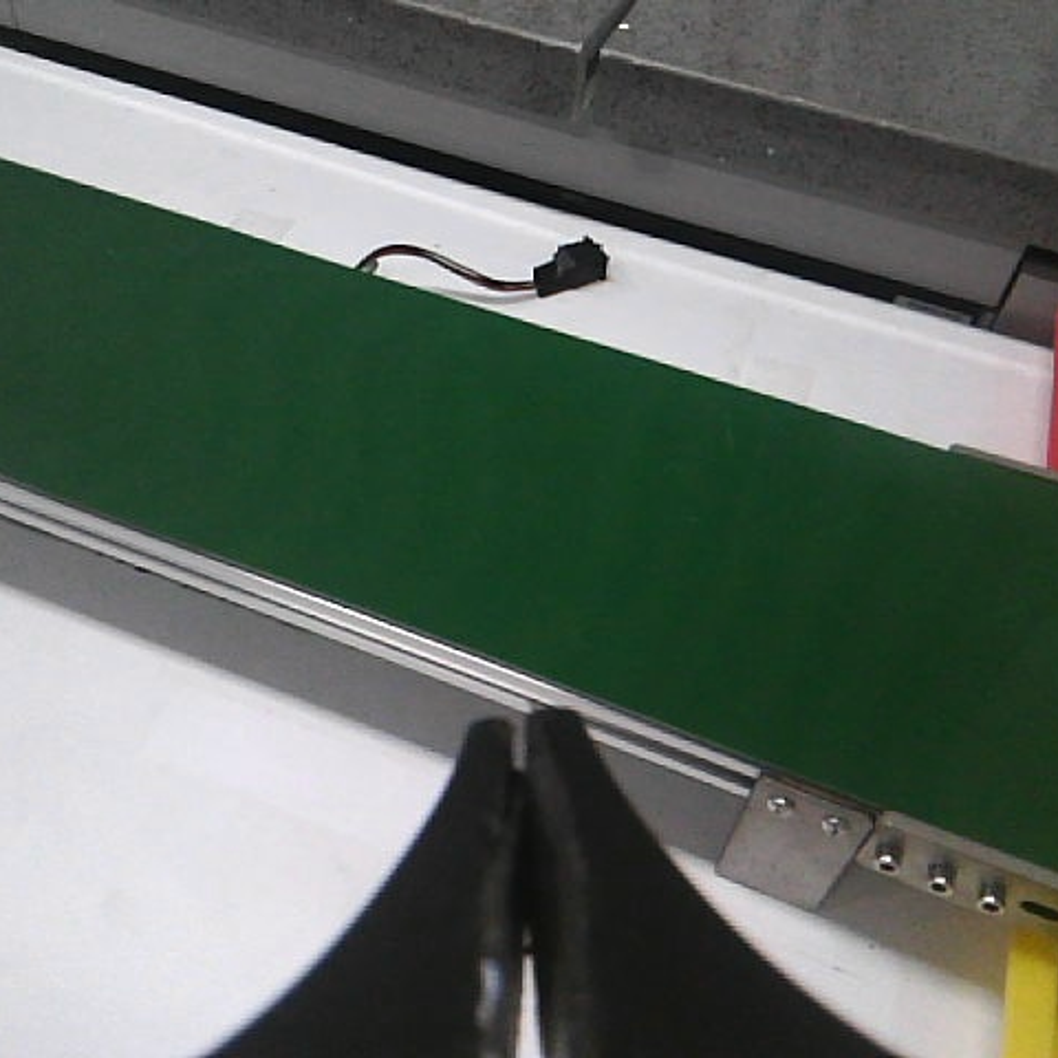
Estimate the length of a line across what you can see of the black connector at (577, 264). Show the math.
True size ≈ 3.9 cm
Endpoints: (534, 277), (606, 256)
Size in the image = √((606 − 534)² + (277 − 256)²) = 75 px
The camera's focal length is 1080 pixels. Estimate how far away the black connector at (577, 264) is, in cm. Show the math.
Depth = focal length × true size / size in the image = 1080 × 3.9 / 75 = 56.2 cm
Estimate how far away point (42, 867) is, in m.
0.348
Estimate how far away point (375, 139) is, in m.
0.618
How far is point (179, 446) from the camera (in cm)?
37.4
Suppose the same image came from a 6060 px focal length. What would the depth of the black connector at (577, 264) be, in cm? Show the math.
Depth = focal length × true size / size in the image = 6060 × 3.9 / 75 = 315.1 cm
